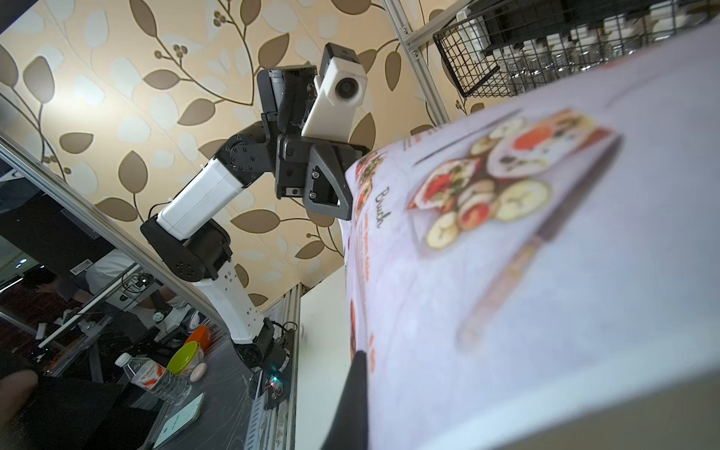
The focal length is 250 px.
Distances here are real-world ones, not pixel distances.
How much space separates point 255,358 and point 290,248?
1.199 ft

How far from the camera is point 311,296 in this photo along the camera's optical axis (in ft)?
2.81

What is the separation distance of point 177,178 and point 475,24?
0.89m

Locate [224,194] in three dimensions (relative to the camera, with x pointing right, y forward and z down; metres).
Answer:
(-0.215, 0.381, -0.037)

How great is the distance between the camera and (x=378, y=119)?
2.754ft

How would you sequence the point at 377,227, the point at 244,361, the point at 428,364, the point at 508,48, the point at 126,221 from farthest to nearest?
the point at 126,221 → the point at 244,361 → the point at 508,48 → the point at 377,227 → the point at 428,364

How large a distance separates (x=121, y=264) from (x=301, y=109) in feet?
4.09

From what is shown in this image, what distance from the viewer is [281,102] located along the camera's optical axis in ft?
0.95

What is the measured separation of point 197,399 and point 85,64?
93.3cm

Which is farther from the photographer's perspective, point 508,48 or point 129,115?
point 129,115

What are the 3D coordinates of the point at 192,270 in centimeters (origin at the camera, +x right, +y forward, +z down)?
(-32.5, 47.0, 8.6)

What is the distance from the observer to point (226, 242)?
20.58 inches

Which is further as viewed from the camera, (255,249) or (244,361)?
(255,249)

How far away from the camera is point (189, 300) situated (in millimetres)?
893

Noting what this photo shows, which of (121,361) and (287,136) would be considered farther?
(121,361)

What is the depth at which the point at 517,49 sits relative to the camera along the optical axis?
231 mm

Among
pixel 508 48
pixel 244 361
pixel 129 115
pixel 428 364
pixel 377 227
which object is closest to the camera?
pixel 428 364

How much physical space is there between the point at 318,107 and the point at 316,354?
582 mm

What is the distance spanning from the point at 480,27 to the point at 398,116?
60.9cm

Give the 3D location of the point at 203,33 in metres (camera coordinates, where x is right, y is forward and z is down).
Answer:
(-0.445, 0.688, -0.477)

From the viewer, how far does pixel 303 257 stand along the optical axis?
94.2 centimetres

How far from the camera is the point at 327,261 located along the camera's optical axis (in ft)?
3.17

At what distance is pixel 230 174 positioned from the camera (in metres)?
0.36
